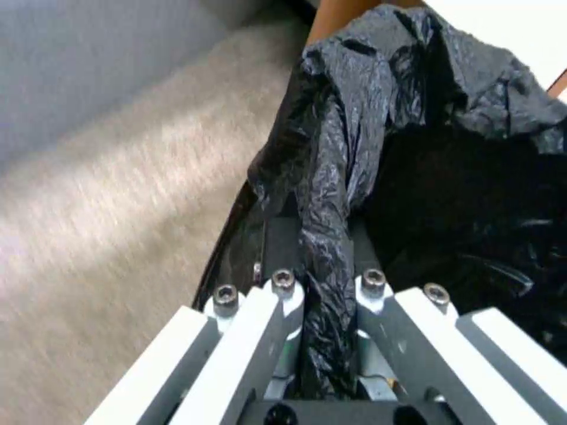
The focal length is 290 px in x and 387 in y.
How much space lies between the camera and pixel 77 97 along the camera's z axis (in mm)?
390

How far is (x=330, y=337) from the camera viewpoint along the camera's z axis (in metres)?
0.09

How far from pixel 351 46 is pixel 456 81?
49mm

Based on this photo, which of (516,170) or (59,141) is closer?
(516,170)

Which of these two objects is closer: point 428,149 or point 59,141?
point 428,149

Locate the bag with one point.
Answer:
(330, 177)

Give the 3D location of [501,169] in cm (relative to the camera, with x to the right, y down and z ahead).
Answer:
(12.0, -1.8, 15.6)

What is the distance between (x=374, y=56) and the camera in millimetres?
125

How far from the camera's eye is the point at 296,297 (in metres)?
0.09

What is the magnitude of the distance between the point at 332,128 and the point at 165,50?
0.48 meters

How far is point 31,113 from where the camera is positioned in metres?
0.35

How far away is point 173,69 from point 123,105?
0.385 feet

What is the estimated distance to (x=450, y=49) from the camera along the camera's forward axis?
0.13 metres

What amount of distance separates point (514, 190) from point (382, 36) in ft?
0.34

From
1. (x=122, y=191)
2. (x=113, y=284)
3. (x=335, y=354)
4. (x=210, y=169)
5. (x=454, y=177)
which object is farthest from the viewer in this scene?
(x=210, y=169)

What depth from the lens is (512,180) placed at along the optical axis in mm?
157

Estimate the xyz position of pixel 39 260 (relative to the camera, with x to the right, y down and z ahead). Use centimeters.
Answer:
(-31.2, 4.6, 36.4)

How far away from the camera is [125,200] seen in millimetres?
434
